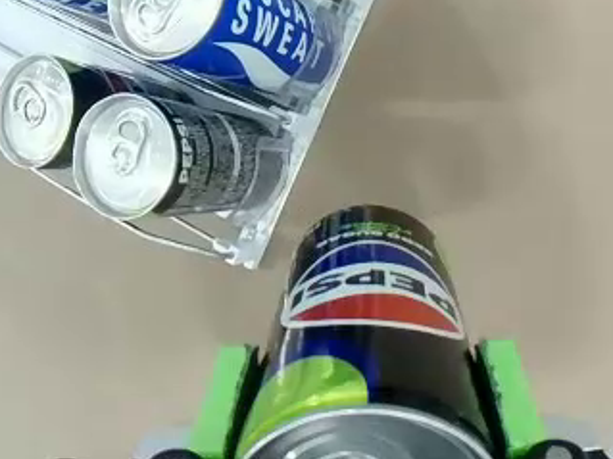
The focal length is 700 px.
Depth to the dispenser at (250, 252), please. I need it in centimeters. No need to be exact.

About 39 cm

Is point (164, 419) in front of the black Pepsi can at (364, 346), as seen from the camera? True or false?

False

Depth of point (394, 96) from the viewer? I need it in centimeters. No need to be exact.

About 36 cm

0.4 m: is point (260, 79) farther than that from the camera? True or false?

False

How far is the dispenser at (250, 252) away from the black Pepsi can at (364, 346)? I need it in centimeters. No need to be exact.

About 27 cm

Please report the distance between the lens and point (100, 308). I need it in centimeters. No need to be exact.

About 44 cm

